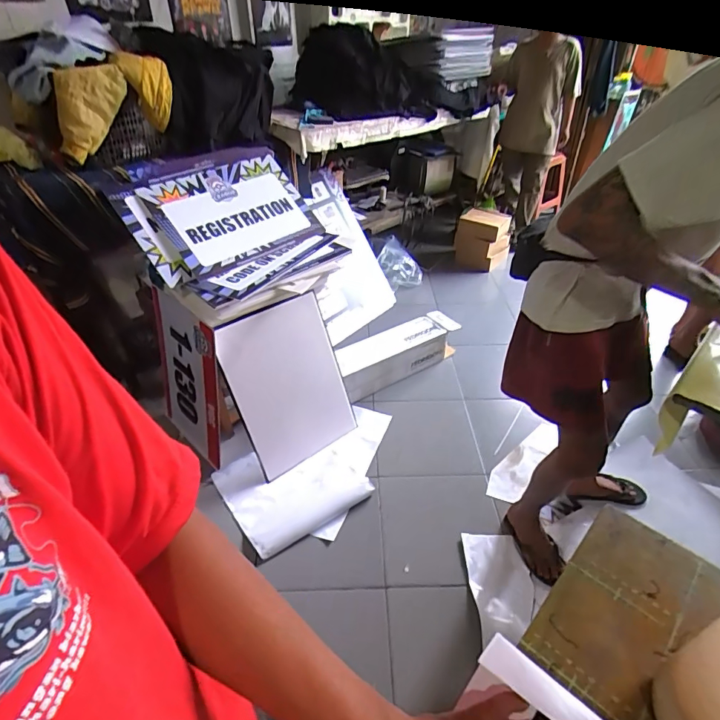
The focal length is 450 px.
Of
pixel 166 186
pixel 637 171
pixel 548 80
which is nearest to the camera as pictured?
pixel 637 171

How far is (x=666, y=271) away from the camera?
68.9cm

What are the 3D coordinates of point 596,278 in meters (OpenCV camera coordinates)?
(0.485, -0.167, 0.928)

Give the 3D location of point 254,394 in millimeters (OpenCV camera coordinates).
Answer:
(-362, 118, 1547)

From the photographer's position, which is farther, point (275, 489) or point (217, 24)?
point (217, 24)

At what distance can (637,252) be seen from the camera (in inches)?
26.19

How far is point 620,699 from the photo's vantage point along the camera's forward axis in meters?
0.376

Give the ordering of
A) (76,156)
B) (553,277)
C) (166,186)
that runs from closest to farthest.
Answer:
(553,277), (76,156), (166,186)

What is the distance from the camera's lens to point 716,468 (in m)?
1.662

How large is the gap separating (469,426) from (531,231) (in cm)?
106.9

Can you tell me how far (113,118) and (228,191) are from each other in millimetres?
413

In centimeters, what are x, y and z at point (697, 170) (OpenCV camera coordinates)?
(47.0, -26.4, 63.0)

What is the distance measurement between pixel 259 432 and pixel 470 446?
82.3 cm

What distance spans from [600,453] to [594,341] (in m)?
0.363

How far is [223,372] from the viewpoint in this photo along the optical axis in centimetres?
151.4

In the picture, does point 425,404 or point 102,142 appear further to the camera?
point 425,404

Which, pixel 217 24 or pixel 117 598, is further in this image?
pixel 217 24

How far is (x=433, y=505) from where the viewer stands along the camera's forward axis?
5.218 ft

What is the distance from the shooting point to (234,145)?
1.701 meters

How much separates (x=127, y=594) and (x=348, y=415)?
146.5cm

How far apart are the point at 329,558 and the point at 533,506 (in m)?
0.649

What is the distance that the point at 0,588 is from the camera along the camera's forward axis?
17.3cm

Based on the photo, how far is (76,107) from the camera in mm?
1419
